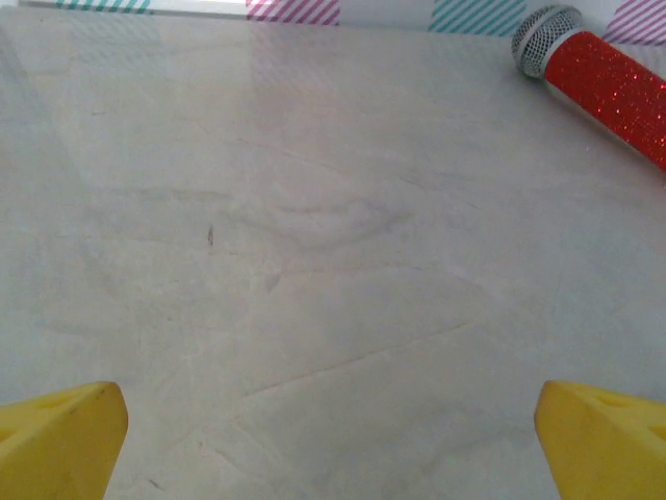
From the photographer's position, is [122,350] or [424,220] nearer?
[122,350]

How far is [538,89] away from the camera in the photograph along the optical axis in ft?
1.051

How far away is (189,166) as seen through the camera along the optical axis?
237 millimetres

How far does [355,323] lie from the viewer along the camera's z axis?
0.585 ft

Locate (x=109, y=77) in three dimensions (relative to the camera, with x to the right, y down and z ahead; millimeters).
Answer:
(-158, -126, 293)

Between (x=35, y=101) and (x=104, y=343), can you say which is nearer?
(x=104, y=343)

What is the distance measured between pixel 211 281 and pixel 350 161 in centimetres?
11.3

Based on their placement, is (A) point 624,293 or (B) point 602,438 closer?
(B) point 602,438

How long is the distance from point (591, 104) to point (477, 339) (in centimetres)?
20.3

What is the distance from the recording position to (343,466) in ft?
0.466

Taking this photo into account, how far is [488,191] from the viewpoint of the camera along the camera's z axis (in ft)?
0.785

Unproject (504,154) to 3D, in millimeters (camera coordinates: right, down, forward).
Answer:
(114, -62, 263)

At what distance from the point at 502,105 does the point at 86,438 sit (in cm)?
31.8

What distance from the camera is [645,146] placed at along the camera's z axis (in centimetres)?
25.0

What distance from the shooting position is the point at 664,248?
21.8 centimetres

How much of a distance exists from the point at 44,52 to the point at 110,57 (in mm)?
51

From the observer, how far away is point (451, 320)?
0.182 metres

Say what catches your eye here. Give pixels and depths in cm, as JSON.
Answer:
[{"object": "red microphone", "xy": [598, 78], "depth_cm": 26.8}]
